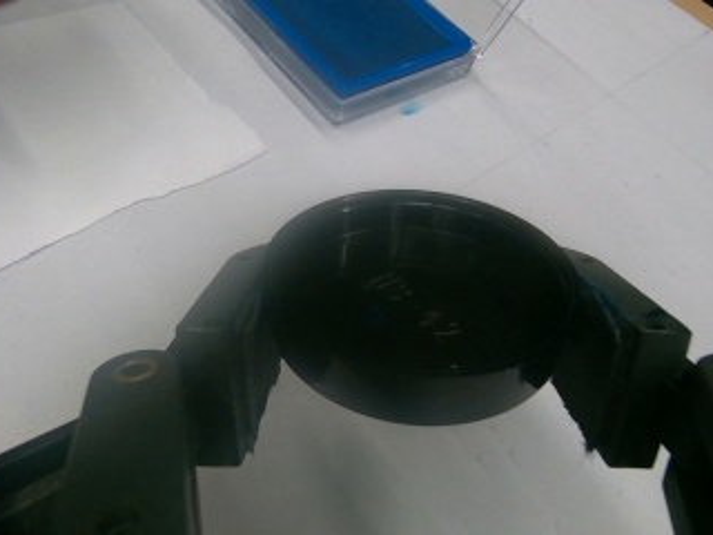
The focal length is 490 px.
Please tell me the depth of the surface at (32, 195) as seen from the camera. I need it in inches. Tell me briefly.
Answer:
The camera depth at the surface at (32, 195) is 6.3 inches.
Tell me how far into the scene the surface at (446, 99) sits, measured from the camera. I need it in inches. Use a full sentence.
Answer:
Seen from the camera, the surface at (446, 99) lies at a depth of 9.1 inches.
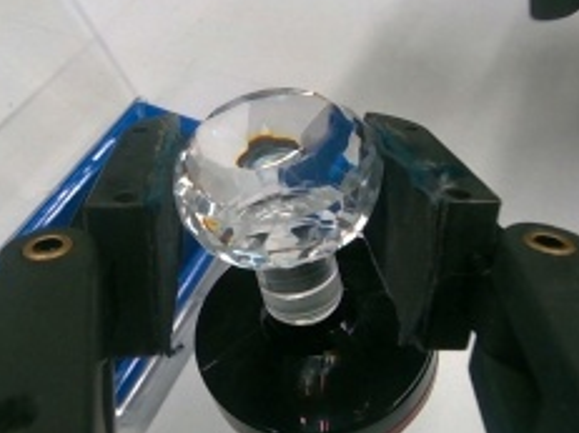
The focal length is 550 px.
Please tell me the depth of the surface at (151, 231) as seen from the camera. I need it in inches. Tell me briefly.
Answer:
The camera depth at the surface at (151, 231) is 3.1 inches.
Tell me how far into the scene the surface at (359, 173) sits, measured from the camera. I need it in inches. Use a full sentence.
Answer:
Seen from the camera, the surface at (359, 173) lies at a depth of 3.7 inches.
